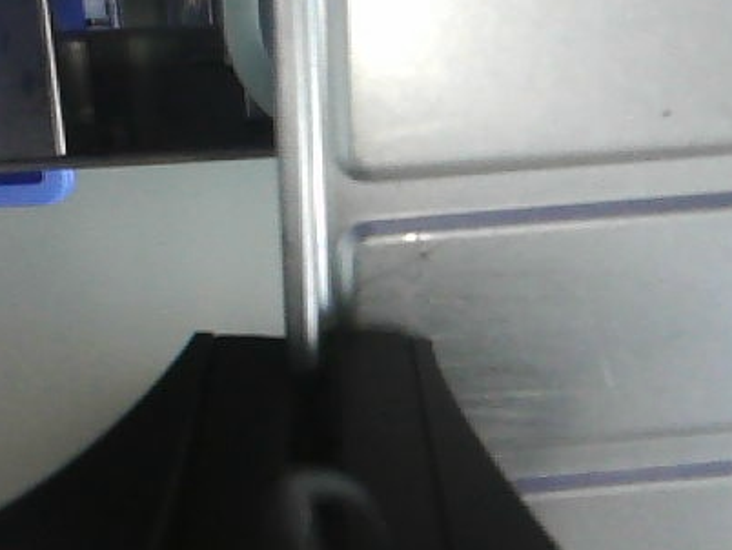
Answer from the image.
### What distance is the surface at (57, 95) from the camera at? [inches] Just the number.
10

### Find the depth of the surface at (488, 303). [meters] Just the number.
0.13

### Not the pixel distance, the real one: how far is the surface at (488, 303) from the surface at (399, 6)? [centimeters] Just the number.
4

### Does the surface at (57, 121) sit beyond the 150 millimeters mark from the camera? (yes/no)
yes

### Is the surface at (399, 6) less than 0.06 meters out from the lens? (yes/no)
no

